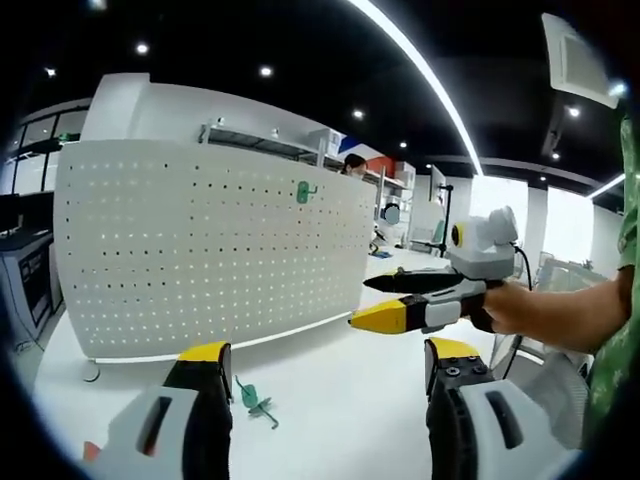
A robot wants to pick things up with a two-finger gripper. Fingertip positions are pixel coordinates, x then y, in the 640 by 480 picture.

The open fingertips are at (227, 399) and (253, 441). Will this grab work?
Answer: No

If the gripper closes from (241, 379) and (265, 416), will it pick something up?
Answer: Yes

